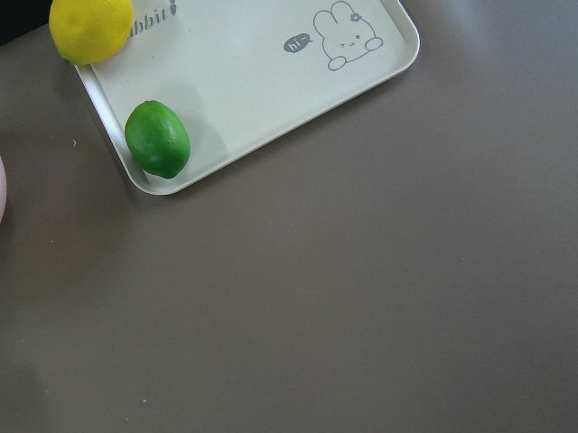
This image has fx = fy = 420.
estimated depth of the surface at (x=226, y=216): 0.394 m
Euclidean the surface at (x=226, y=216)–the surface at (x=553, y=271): 0.301 m
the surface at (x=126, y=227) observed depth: 0.396 m
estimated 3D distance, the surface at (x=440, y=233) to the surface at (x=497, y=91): 0.148 m
